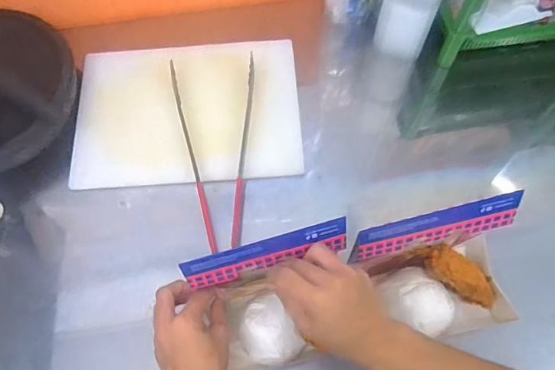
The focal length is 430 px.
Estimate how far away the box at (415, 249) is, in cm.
49.8
